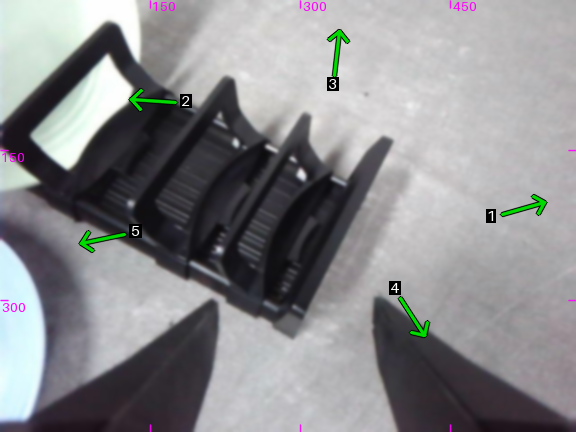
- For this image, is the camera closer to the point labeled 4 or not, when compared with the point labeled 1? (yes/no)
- yes
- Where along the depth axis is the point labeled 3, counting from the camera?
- approximately 37.9 cm
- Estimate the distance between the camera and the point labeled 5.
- approximately 28.1 cm
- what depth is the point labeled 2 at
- approximately 30.0 cm
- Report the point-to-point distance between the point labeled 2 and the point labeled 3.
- approximately 20.0 cm
